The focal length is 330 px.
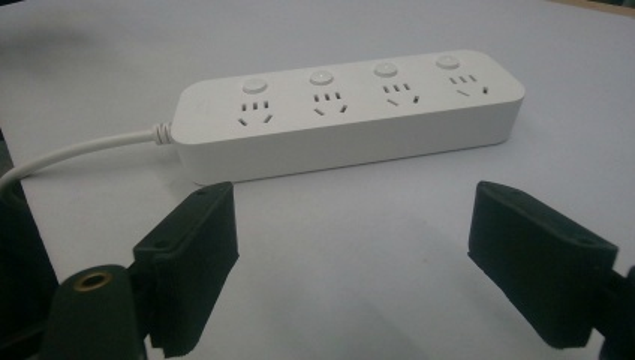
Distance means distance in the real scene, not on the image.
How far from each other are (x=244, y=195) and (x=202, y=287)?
11.1 cm

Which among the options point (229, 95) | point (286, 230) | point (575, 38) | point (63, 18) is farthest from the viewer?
point (63, 18)

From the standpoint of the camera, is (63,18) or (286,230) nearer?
(286,230)

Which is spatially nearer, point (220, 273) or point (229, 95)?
point (220, 273)

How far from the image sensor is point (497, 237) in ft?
0.283

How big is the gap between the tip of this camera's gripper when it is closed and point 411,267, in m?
0.060

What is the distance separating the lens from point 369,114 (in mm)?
177

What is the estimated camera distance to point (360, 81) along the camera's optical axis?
0.203 meters

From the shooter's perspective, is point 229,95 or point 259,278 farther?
point 229,95

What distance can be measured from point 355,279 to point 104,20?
443mm

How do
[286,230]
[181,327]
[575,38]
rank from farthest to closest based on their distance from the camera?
[575,38] → [286,230] → [181,327]

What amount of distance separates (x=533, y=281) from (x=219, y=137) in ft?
0.476

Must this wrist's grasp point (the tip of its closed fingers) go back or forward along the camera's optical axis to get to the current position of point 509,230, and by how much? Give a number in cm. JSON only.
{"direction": "back", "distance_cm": 3.0}

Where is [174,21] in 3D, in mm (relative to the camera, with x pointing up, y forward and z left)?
(187, 383, 169)

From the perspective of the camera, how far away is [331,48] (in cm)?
31.3

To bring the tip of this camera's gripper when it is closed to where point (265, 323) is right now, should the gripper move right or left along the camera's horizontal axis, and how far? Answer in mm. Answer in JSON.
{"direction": "left", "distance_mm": 30}

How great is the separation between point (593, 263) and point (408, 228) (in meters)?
0.100

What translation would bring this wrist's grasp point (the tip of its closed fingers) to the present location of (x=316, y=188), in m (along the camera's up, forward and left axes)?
(0.002, 0.072, 0.009)

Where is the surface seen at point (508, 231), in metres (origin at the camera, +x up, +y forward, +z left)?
(-0.013, 0.083, -0.049)

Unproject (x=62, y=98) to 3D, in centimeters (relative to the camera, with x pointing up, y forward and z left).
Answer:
(6.7, 26.8, 21.1)

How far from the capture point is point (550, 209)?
7.9cm

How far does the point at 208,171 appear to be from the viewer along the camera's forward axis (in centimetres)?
17.9

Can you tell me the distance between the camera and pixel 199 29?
0.362 meters

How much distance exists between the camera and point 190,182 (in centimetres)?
19.2

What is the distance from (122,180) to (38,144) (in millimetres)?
84

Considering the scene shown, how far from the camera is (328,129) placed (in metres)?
0.173

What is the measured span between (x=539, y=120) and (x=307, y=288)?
0.198 meters
